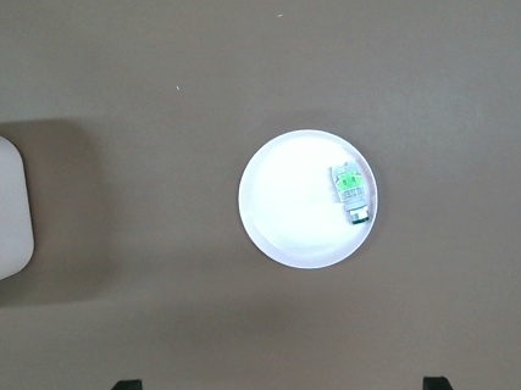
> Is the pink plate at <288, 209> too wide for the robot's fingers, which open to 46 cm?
no
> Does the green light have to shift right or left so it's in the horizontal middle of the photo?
left
